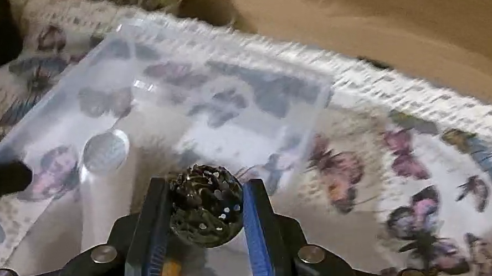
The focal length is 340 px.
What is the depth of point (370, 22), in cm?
34.3
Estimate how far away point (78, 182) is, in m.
0.239
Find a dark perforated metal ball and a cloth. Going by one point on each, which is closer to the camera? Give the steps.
Dark perforated metal ball: at (206, 205), depth ≈ 12.5 cm
Cloth: at (461, 211), depth ≈ 21.3 cm
Comparison: 12.5 < 21.3
Answer: dark perforated metal ball
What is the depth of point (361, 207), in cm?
22.7
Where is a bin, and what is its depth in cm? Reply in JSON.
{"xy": [224, 84], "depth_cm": 30.8}
